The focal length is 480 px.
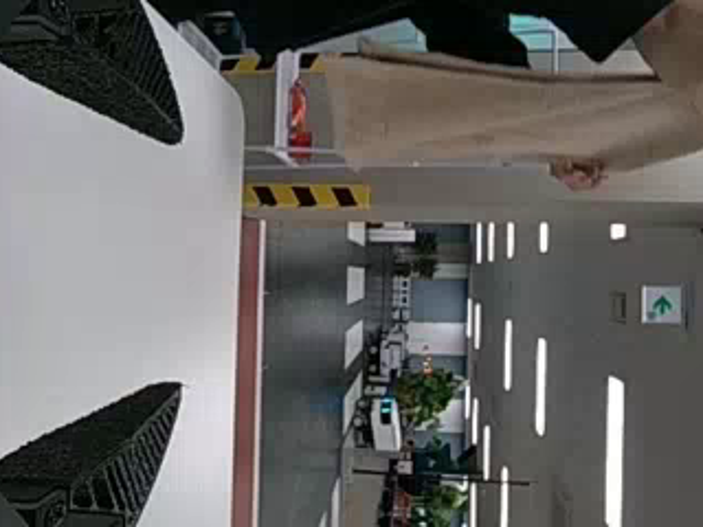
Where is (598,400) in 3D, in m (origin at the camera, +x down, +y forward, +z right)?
(1.276, 4.307, 2.296)

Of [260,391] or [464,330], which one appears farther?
[464,330]

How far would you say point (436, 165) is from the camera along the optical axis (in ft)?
6.974

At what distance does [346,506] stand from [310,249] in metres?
4.481

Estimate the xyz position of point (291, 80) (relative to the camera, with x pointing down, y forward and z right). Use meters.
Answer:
(-0.774, 2.010, -0.253)

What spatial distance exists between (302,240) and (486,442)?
6.132 metres

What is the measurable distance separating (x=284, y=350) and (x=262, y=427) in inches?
27.46

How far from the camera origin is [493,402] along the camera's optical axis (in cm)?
852.6

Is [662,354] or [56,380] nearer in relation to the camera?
[56,380]

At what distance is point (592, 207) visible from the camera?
7.156 ft

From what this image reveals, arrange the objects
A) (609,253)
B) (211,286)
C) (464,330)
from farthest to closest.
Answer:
(464,330)
(609,253)
(211,286)

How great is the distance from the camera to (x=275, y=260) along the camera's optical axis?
11.591 ft

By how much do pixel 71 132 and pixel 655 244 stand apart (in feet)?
12.453

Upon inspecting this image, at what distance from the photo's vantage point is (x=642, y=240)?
3507 millimetres

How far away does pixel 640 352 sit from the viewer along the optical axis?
3497 millimetres

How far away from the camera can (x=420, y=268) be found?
8.767 meters

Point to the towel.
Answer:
[475,117]

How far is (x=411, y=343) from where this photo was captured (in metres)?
8.672
